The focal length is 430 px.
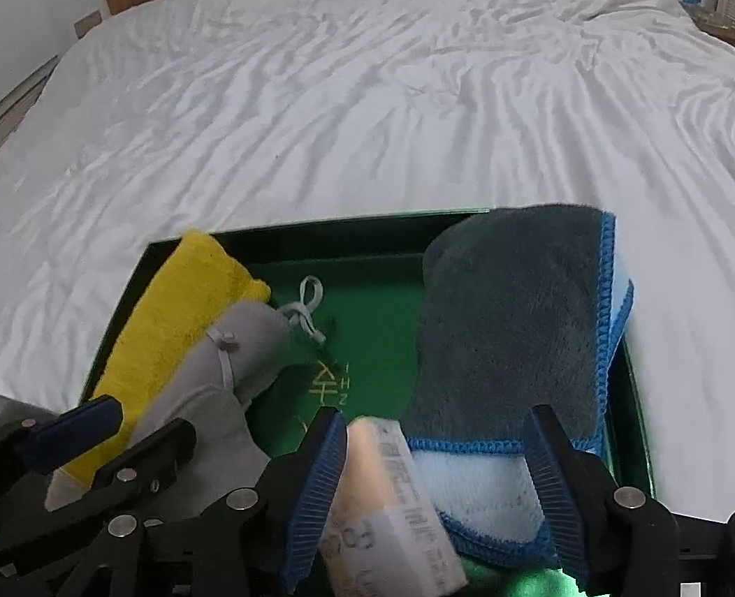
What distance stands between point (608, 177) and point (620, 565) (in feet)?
0.925

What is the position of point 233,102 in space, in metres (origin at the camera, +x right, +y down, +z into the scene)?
(-0.172, -0.237, 0.485)

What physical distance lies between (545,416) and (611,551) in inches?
1.86

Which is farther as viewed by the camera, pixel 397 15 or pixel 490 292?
pixel 397 15

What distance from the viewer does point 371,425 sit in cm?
16.2

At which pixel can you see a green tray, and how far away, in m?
(357, 262), 0.279 m

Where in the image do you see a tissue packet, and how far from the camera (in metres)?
[386,534], 0.138 metres

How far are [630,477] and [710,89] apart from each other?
1.537 feet

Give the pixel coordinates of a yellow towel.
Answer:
(175, 309)

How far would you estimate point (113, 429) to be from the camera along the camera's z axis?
0.549 feet

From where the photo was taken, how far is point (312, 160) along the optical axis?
35.3 cm

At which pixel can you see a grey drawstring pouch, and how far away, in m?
(238, 345), 0.207 m

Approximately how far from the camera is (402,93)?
404mm

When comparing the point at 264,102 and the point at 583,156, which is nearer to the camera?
the point at 583,156

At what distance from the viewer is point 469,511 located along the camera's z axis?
0.144 metres

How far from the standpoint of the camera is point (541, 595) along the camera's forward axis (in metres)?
0.137

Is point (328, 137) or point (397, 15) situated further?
point (397, 15)

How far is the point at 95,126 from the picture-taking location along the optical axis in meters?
0.578

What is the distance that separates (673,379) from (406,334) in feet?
0.472

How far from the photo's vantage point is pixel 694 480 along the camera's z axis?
0.141 metres

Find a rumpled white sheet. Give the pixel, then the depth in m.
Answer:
(427, 107), 0.379 m

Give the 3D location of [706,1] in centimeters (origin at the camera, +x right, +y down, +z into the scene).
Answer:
(111.8, -106.2, 90.0)
